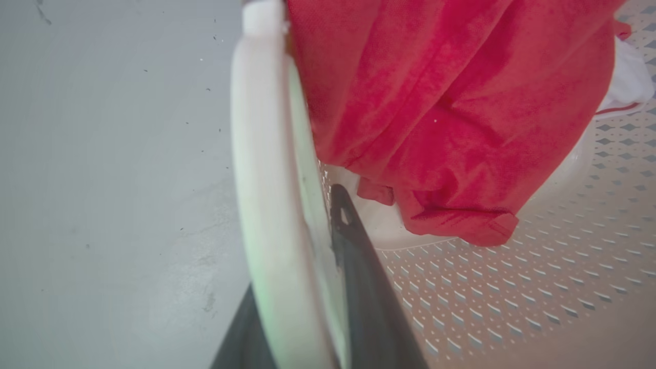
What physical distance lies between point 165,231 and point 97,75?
146 mm

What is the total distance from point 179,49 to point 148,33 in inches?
1.12

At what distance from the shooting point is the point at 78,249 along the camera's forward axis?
22.5 centimetres

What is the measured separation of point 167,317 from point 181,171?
0.501ft

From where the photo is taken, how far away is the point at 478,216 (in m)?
0.207

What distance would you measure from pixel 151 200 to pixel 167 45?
0.444 feet

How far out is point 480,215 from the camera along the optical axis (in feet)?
0.679

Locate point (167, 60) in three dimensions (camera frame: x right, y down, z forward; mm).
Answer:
(-134, -96, 207)

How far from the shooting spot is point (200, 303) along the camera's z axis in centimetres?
24.2

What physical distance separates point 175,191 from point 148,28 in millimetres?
139

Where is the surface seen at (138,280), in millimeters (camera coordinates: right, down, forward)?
(-184, 103, 237)

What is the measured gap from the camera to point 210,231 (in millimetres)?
231

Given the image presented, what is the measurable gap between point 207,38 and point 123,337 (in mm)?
310

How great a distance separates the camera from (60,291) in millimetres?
240

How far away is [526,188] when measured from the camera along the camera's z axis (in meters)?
0.201

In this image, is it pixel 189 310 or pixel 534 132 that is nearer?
pixel 534 132

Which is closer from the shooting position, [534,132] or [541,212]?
[534,132]

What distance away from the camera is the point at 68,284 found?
0.237 metres

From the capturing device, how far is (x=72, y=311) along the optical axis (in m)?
0.244

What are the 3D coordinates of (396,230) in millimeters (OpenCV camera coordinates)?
(66, 54, 242)

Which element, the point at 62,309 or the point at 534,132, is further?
the point at 62,309
